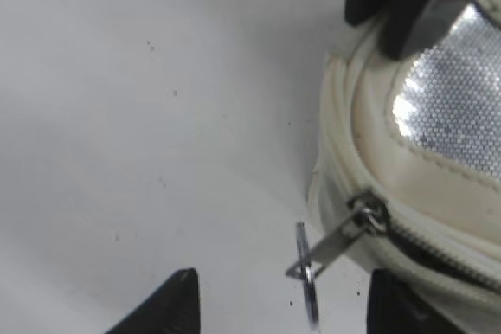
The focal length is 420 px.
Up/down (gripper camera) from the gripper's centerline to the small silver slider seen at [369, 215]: Up.
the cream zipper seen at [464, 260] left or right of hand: Right.
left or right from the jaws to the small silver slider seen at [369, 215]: Right.
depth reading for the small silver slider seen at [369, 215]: 102 mm.
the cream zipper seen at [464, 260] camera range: 96 mm.
